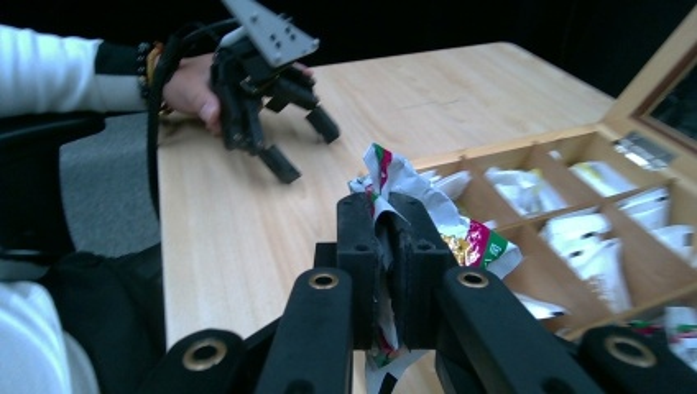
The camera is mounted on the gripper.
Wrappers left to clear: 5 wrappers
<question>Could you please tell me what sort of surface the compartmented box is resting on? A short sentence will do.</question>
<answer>The box is resting on a light wood-coloured tabletop.</answer>
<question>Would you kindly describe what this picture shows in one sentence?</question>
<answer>A black gripper holds a crumpled white wrapper with colourful markings above a table, beside an open divided box of packets, while a person's hand with a black mechanical device attached rests on the far side.</answer>
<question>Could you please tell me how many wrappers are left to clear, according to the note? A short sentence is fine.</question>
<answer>There are 5 wrappers left to clear.</answer>
<question>Determine whether point <94, 342> is located at a distance greater than 11 centimetres from the camera. Write 1 for yes and 0 for no.</question>
<answer>1</answer>
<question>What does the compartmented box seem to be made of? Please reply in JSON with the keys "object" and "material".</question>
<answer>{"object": "compartmented box", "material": "wood"}</answer>
<question>Please tell me the depth of point <135, 245> as seen from the camera. I need it in centimeters.</question>
<answer>109.5 centimetres.</answer>
